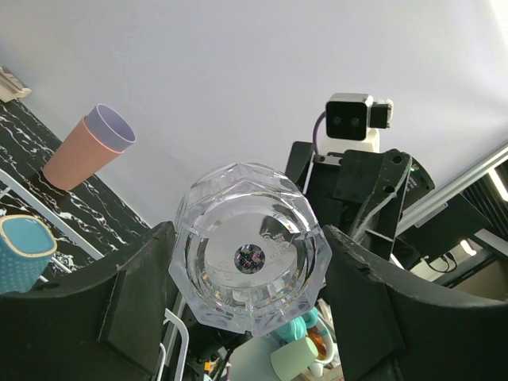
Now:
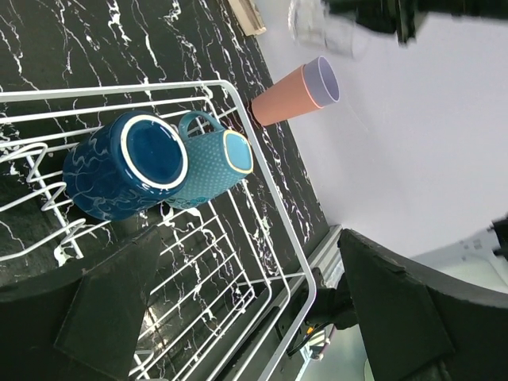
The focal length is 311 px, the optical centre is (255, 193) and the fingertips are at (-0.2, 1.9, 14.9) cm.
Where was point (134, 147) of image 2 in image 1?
out of view
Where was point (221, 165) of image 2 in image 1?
[8, 260]
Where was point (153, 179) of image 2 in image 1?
out of view
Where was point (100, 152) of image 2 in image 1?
out of view
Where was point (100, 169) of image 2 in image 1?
out of view
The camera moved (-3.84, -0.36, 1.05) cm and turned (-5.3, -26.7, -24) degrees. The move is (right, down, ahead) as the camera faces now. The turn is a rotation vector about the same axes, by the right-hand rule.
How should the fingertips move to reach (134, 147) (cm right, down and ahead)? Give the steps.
In image 1: out of view, so can't triangulate
Estimated depth ≈ 26.2 cm
Right of the camera = (x - centre x) * depth / focal length = (134 - 255) * 26.2 / 311 = -10.2 cm
Down from the camera = (y - centre y) * depth / focal length = (147 - 193) * 26.2 / 311 = -3.9 cm
Offset = (right, down, depth) - fingertips = (-10.2, -3.9, 26.2) - (-0.2, 1.9, 14.9) = (-10.0, -5.8, 11.3) cm
Between the fingers? no
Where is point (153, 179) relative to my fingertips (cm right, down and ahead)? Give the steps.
In image 1: out of view, so can't triangulate
Estimated depth ≈ 26.5 cm
Right of the camera = (x - centre x) * depth / focal length = (153 - 255) * 26.5 / 311 = -8.7 cm
Down from the camera = (y - centre y) * depth / focal length = (179 - 193) * 26.5 / 311 = -1.2 cm
Offset = (right, down, depth) - fingertips = (-8.7, -1.2, 26.5) - (-0.2, 1.9, 14.9) = (-8.5, -3.1, 11.6) cm
Between the fingers? no
